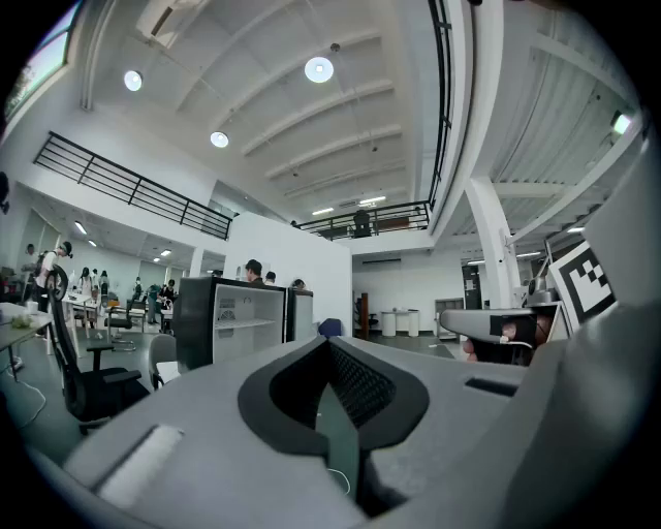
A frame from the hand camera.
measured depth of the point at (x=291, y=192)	6.31m
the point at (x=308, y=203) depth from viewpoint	6.98m
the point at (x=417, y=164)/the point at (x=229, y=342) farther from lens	the point at (x=417, y=164)
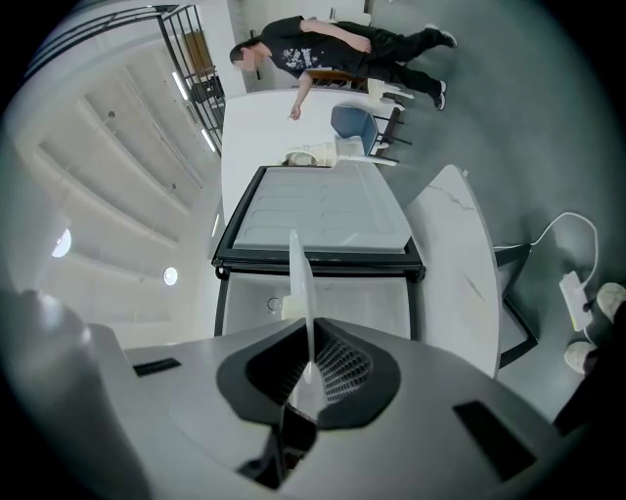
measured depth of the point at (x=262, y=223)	0.34m
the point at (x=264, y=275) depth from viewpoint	0.31m
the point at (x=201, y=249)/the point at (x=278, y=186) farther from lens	the point at (x=201, y=249)
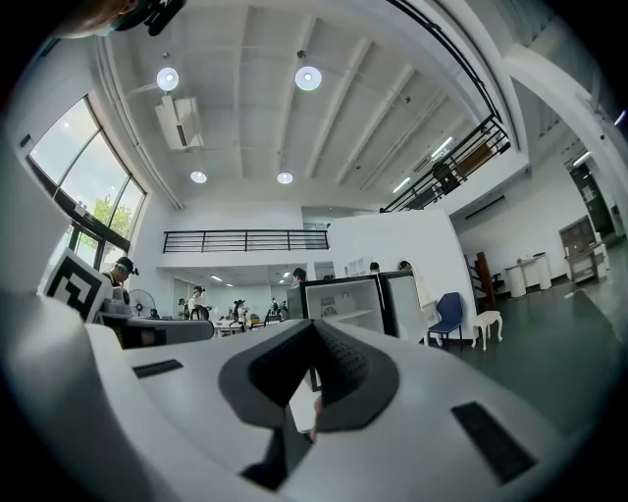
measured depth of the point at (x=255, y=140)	3.93m
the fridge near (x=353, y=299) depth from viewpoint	0.85m
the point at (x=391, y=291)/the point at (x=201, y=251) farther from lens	the point at (x=201, y=251)
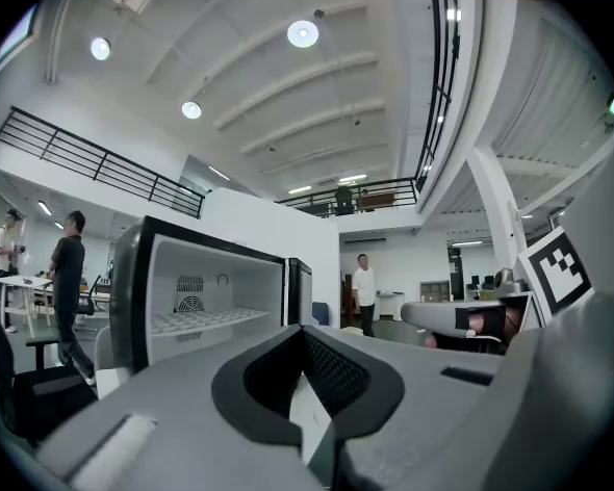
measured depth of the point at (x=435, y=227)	3.62m
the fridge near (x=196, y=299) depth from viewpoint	0.39m
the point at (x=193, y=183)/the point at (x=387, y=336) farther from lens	the point at (x=193, y=183)
